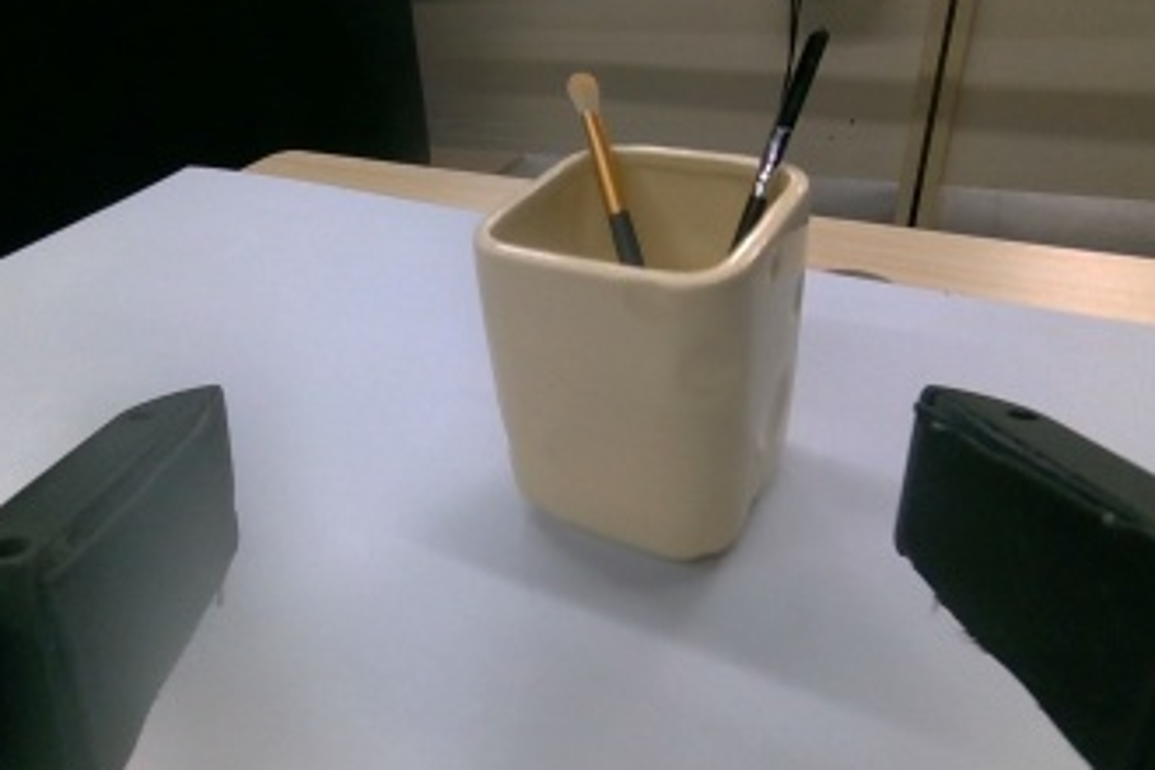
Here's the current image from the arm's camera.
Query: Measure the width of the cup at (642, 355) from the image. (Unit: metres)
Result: Just about 0.094 metres.
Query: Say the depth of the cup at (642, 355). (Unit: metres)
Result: Around 0.201 metres.
